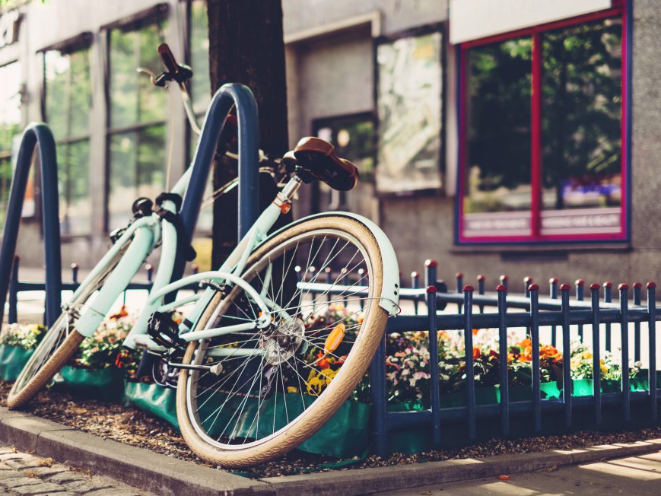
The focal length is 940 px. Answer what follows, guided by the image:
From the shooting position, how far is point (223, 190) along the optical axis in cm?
515

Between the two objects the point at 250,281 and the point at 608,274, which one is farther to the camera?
the point at 608,274

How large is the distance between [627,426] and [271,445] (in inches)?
90.6

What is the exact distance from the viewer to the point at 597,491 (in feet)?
12.8

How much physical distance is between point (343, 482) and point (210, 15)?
315 cm

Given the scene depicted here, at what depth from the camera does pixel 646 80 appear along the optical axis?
13.0 m

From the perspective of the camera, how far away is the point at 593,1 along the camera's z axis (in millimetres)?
13466

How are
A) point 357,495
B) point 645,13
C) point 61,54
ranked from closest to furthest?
point 357,495 < point 645,13 < point 61,54

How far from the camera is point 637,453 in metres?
4.65

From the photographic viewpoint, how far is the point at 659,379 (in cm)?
533

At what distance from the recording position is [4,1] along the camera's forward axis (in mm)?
12685

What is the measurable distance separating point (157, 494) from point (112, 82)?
21039 millimetres

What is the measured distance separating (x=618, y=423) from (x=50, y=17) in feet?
78.7

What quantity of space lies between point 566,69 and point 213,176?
31.3 ft

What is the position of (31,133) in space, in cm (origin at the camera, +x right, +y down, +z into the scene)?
(-210, -80, 657)

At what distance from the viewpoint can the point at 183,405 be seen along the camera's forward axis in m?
4.37

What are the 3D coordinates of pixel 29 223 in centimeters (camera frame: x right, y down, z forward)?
(-855, -70, 2655)

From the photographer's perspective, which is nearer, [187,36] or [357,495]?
[357,495]

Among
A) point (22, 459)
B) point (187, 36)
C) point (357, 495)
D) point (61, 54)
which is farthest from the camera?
point (61, 54)

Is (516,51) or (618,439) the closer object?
(618,439)

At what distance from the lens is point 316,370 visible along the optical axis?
13.9 feet

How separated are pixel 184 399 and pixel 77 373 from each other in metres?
1.54

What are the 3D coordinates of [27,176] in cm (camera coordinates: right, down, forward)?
(-223, -52, 686)
